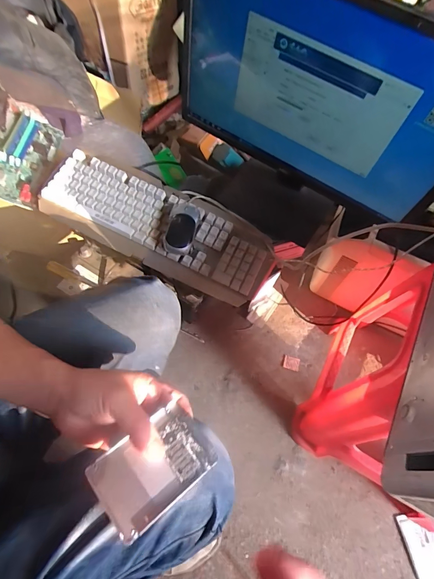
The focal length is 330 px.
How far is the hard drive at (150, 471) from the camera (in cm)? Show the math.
Edge pixels: (102, 508), (203, 423)
Real span ≈ 11.8 cm
Span in the image = √((203 − 102)² + (508 − 423)²) = 132 px
Distance from the camera = focal length × real span ÷ span in the image = 330 × 11.8 ÷ 132 = 29.5 cm
